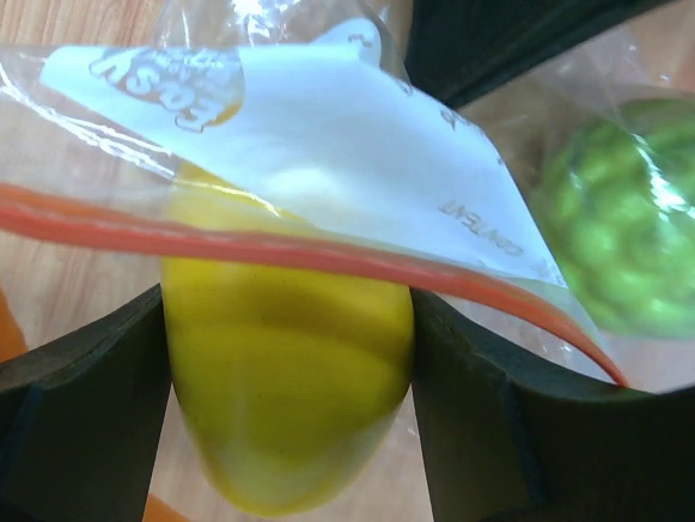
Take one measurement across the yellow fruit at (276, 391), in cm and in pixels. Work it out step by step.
True size ≈ 5.5 cm
Endpoints: (175, 383), (399, 402)
Apparent size = √((399 - 175)² + (402 - 383)²) = 225 px
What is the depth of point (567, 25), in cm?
11.6
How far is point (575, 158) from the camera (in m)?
0.145
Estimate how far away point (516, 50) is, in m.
0.125
